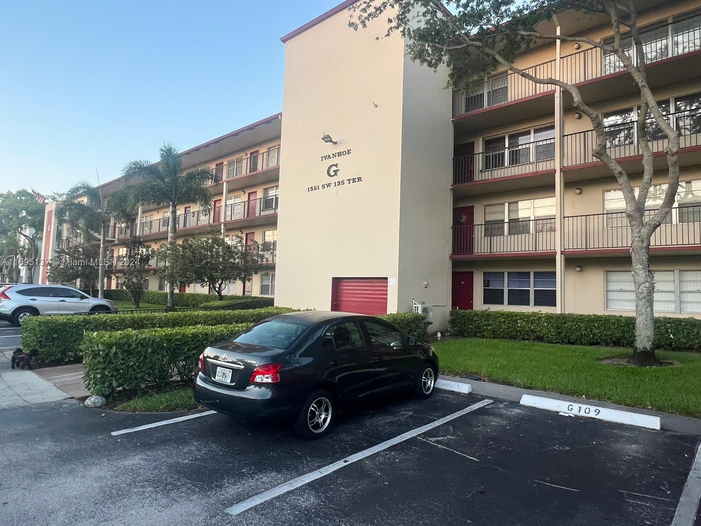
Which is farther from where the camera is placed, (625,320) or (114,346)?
(625,320)

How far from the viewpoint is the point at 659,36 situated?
1421 centimetres

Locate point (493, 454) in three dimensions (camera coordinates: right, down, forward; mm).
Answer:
(1578, 2108, 4758)

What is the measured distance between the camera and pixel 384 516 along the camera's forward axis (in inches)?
134

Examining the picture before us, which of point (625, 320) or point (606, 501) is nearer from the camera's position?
point (606, 501)

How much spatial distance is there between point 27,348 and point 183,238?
20.0 meters

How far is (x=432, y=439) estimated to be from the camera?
5.21m

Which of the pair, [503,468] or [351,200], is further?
[351,200]

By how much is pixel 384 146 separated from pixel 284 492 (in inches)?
508

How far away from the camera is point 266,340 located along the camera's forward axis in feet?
18.2

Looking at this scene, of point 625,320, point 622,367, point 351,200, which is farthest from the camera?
point 351,200

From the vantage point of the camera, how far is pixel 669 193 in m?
9.29

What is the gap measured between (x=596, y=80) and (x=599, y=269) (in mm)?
6218

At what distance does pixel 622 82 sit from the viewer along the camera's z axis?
13961 mm

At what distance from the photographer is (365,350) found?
19.4ft

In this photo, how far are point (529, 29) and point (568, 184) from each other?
5.96 metres

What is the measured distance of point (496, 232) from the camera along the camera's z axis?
55.4ft

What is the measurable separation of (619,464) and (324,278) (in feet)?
41.2

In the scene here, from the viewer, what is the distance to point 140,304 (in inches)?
1198

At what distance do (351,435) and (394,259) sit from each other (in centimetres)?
936

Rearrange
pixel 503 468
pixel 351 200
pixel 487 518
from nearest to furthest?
pixel 487 518 < pixel 503 468 < pixel 351 200

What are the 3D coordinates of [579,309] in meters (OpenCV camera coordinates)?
(8.02, 1.62, 15.15)

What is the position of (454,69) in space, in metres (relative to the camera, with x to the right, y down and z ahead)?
(3.24, -6.01, 13.47)
